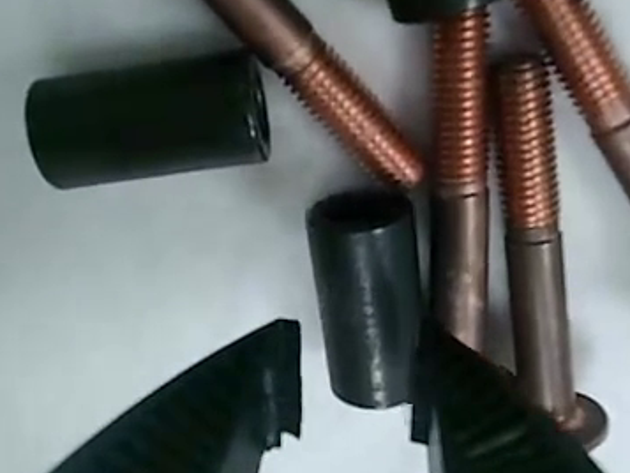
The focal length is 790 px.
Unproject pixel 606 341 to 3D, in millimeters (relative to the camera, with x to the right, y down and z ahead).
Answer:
(53, 19, 143)

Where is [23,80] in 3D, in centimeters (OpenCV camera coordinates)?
(-4.6, -2.5, 12.9)

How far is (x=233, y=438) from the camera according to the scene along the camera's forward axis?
10.6 centimetres

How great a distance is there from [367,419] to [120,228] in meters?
0.059

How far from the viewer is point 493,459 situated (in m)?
0.097

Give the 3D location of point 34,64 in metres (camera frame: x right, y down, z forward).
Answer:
(-0.044, -0.027, 0.128)

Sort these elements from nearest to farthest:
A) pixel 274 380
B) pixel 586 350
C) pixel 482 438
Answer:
pixel 482 438
pixel 274 380
pixel 586 350

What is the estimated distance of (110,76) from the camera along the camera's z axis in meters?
0.117

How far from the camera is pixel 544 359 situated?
13.2 centimetres

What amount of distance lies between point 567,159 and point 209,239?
62mm

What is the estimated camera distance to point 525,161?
12.2 cm

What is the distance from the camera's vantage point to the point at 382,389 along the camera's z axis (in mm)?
131

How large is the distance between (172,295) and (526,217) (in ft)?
0.209

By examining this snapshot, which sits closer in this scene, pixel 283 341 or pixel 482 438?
pixel 482 438

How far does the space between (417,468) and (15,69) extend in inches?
4.06

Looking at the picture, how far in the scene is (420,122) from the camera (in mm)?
129

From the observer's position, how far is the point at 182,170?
0.400 ft

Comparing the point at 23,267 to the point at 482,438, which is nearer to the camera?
the point at 482,438

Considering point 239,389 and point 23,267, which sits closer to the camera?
point 239,389

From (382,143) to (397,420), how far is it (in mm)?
59

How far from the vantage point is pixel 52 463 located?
0.529ft

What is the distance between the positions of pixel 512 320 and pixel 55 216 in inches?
3.16

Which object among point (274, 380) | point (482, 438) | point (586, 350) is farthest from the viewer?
point (586, 350)
